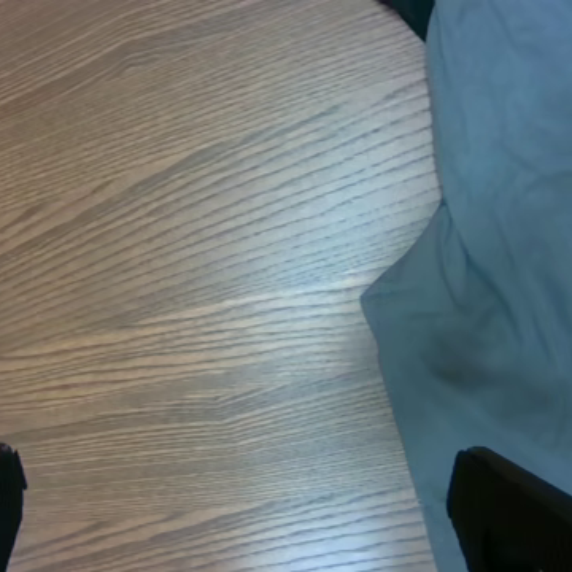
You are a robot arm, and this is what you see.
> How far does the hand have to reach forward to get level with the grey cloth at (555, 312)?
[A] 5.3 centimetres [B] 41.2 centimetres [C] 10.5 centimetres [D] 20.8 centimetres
D
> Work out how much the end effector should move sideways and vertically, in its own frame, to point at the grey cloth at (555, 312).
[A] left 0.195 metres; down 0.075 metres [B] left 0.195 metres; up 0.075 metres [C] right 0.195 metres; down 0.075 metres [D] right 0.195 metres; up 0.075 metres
C
